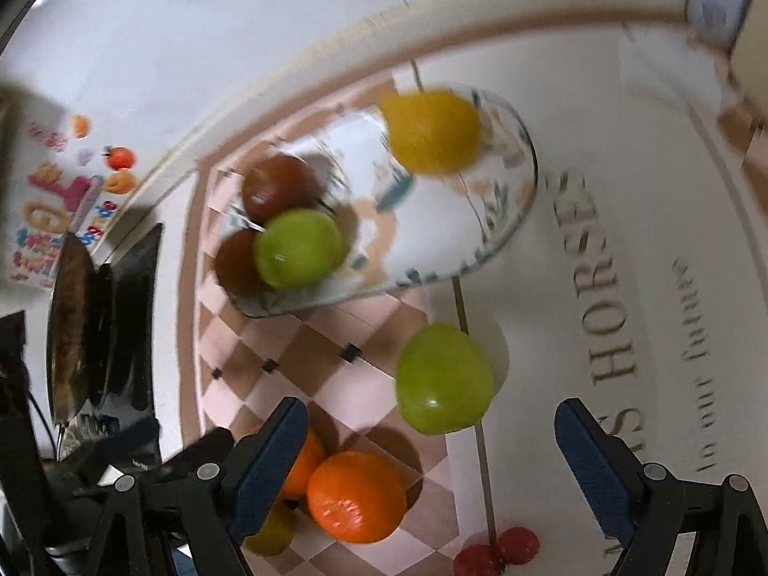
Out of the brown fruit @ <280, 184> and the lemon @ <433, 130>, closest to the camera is the lemon.
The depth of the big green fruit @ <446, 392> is sixteen centimetres.
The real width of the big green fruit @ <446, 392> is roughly five centimetres.
